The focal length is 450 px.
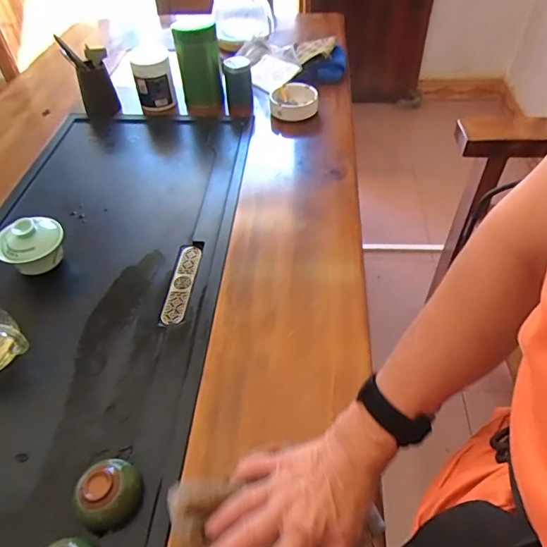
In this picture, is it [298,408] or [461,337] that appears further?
[298,408]

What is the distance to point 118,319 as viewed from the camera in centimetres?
61.7

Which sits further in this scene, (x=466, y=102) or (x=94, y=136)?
(x=466, y=102)

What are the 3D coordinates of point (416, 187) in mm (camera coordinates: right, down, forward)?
(682, -409, 2174)

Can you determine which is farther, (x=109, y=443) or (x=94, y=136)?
(x=94, y=136)

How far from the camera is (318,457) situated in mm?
410

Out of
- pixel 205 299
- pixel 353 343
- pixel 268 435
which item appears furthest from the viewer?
pixel 205 299

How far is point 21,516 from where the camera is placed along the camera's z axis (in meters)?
0.45

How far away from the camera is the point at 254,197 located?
2.480 feet

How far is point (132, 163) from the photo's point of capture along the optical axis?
86.8cm

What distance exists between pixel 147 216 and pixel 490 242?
570 millimetres

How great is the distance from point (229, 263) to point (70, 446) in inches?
12.27

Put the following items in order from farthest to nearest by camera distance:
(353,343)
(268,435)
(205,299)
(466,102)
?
(466,102), (205,299), (353,343), (268,435)

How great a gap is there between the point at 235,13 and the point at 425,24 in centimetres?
159.8

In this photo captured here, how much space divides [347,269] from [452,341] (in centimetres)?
32.2

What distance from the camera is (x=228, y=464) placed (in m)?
0.47

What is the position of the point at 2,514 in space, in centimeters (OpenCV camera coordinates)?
(-26.9, 24.0, 45.1)

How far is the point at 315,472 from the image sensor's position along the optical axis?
1.313 feet

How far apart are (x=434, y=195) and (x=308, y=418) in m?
1.86

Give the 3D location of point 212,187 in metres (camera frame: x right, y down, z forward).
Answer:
(-0.107, -0.150, 0.798)

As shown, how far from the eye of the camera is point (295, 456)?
17.02 inches

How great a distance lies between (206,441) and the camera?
1.581 feet

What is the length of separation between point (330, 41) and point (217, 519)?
1.06 meters
